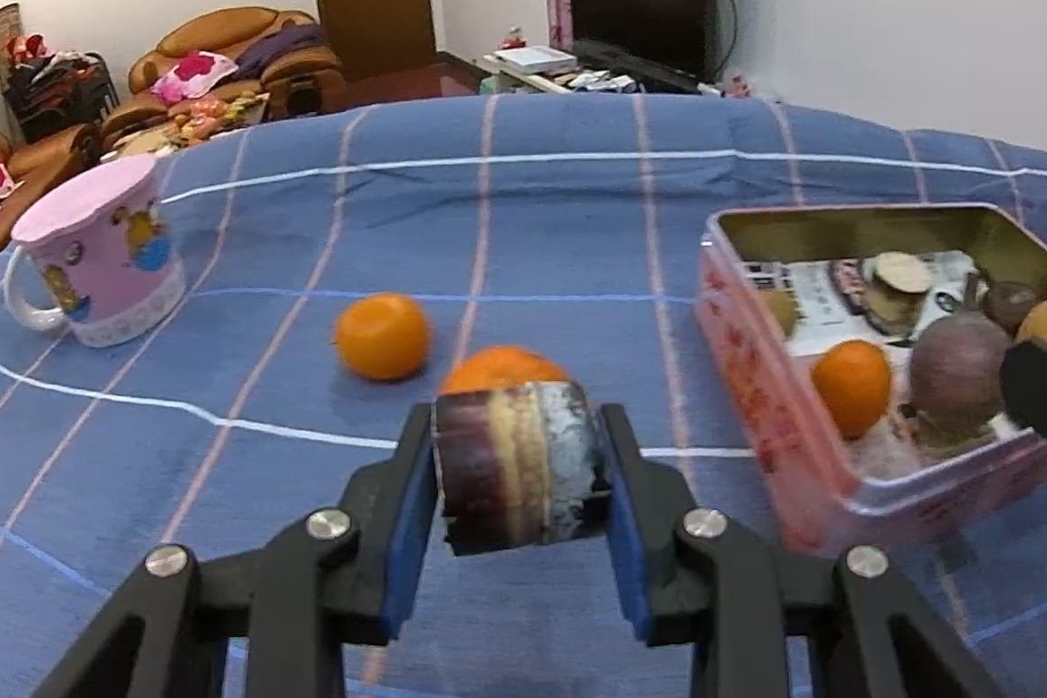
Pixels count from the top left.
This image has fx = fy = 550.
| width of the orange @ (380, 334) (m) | 0.04 |
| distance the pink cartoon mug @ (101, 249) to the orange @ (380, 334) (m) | 0.17 |
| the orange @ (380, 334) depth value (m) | 0.21 |
